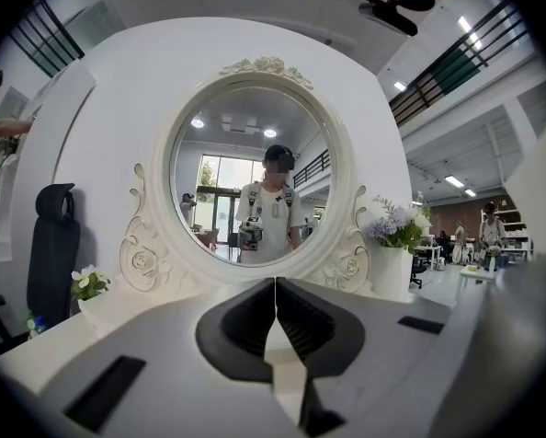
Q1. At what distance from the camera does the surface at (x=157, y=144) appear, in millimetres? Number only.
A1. 248

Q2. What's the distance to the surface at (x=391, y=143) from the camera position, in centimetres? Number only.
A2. 44.6

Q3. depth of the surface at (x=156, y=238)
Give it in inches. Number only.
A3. 9.9

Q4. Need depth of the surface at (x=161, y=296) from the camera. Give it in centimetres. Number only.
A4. 24.9

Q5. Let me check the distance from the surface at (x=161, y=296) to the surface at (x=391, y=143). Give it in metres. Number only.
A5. 0.947

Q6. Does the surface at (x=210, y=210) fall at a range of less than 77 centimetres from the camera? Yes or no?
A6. yes

